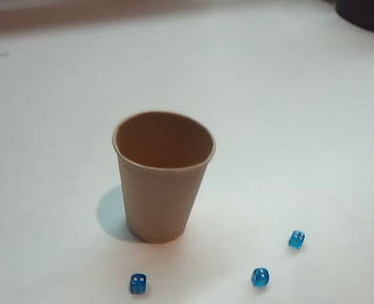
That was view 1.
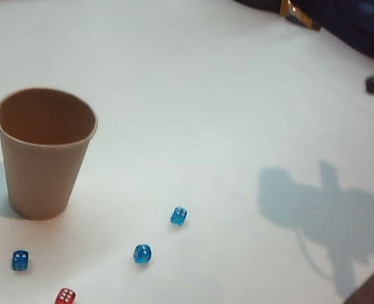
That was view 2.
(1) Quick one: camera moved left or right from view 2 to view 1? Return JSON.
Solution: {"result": "left"}
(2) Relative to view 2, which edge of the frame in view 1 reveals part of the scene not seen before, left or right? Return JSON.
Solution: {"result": "left"}
